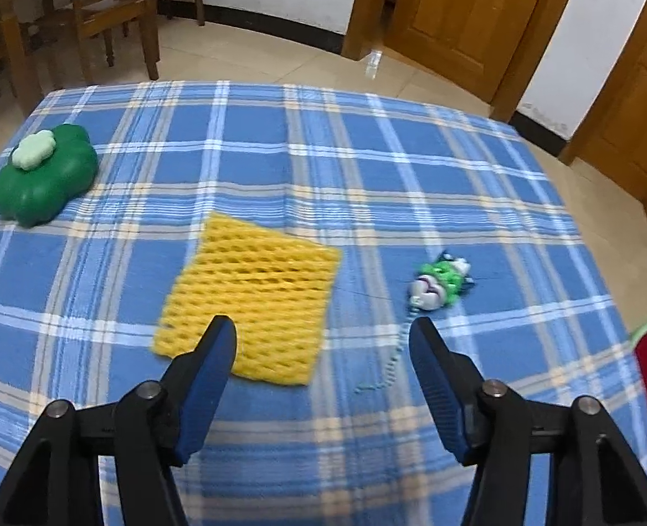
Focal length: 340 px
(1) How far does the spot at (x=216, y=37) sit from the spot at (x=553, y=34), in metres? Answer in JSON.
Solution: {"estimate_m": 1.8}
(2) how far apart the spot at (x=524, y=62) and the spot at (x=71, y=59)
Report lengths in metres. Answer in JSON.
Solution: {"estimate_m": 2.5}
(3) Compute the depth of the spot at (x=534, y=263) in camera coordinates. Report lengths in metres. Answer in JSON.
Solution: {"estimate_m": 0.2}
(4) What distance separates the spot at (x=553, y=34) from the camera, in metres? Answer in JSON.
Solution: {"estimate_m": 1.0}
